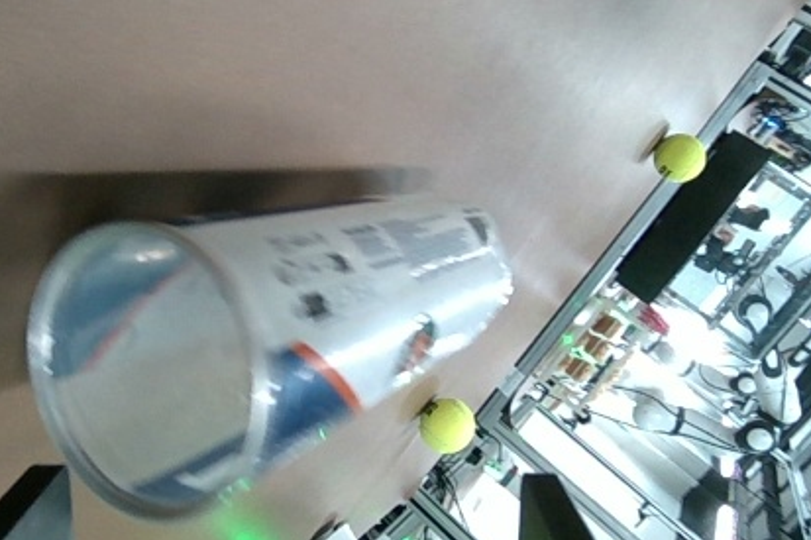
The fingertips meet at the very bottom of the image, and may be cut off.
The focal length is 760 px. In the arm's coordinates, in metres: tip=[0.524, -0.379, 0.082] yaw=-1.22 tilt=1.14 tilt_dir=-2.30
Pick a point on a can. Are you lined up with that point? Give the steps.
Can: at (201, 350)
Going straight down, the gripper lands at: (74, 289)
Error right in the picture: about 0.012 m
Error up in the picture: about -0.003 m
Picture right, in the arm's axes = (cos(yaw), sin(yaw)) = (cos(-1.22), sin(-1.22)) = (0.344, -0.939)
Picture up, in the arm's axes = (-sin(yaw), cos(yaw)) = (0.939, 0.344)
Move = error right * picture right + error up * picture up = 0.012 * (0.344, -0.939) + (-0.003) * (0.939, 0.344) = (0.001, -0.012) m
Goal = tip + move = (0.524, -0.379) + (0.001, -0.012) = (0.525, -0.391) m
Distance to move = sqrt(0.001^2 + (-0.012)^2) = 0.012 m
Lined up (within 0.02 m)? 0.012 < 0.02, so yes
